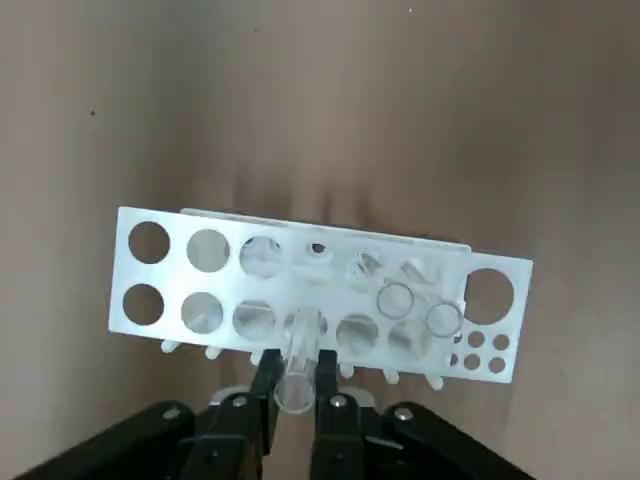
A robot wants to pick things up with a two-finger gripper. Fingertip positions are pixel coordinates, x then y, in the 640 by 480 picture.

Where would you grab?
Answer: [[374, 310], [483, 312]]

